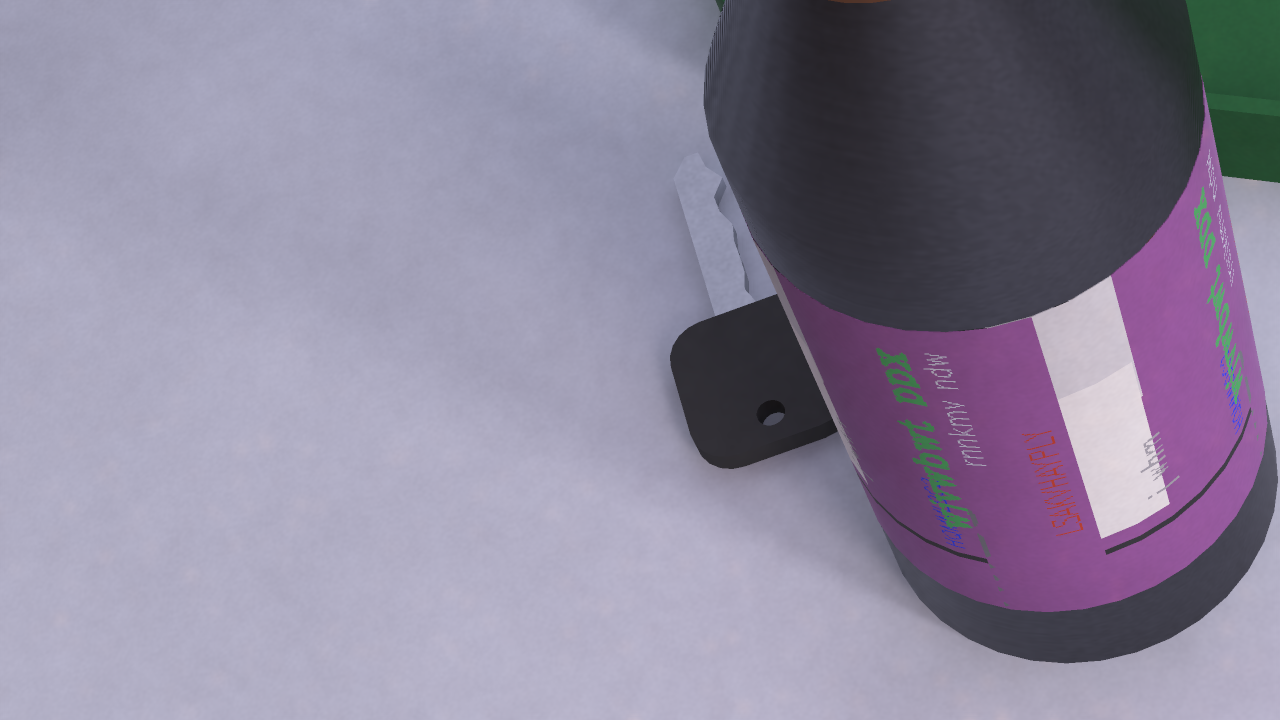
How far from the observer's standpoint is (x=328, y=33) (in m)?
0.466

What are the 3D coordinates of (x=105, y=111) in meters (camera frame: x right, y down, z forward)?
(-0.085, -0.040, 0.471)

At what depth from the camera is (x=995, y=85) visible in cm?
28.7

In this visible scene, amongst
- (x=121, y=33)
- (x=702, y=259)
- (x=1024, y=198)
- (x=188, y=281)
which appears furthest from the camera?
(x=121, y=33)

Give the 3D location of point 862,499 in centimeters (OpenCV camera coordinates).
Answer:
(3.0, 1.9, 39.6)

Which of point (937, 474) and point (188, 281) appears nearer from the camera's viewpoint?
point (937, 474)

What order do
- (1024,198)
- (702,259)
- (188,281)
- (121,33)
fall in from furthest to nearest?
(121,33) > (188,281) > (702,259) > (1024,198)

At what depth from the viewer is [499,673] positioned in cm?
39.7

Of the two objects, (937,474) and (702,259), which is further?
(702,259)

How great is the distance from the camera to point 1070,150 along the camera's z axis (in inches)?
11.52

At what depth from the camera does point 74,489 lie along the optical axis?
0.433 m

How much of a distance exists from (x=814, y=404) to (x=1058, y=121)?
11.6 centimetres

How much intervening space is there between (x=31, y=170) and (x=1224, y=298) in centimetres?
21.3

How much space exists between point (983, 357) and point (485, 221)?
0.140 meters

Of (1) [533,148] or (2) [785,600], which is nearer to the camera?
(2) [785,600]

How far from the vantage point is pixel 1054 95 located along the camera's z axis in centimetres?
29.0

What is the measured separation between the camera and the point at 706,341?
1.351 feet

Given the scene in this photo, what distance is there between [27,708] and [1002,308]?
0.175 meters

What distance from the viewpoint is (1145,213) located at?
0.304 m

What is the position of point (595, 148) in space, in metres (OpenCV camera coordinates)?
(-0.007, -0.032, 0.439)

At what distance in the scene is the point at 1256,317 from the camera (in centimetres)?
39.4

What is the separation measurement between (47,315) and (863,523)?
0.137 meters
